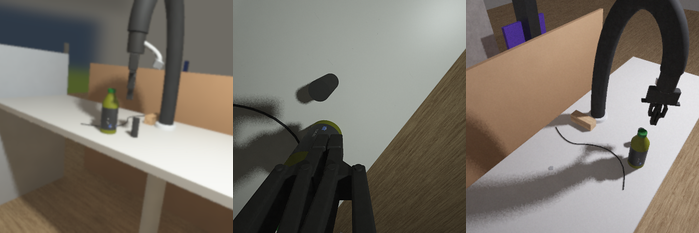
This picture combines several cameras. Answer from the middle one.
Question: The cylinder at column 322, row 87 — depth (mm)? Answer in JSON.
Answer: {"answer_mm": 182}

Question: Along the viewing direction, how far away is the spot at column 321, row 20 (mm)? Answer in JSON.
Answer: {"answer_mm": 217}

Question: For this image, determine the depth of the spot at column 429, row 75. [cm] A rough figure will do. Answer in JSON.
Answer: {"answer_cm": 23}

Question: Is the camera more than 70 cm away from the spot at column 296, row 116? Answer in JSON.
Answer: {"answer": false}

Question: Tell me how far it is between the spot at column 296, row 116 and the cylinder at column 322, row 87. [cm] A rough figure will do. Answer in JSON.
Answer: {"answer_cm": 12}

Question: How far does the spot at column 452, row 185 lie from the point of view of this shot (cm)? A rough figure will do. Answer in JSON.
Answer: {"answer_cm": 117}

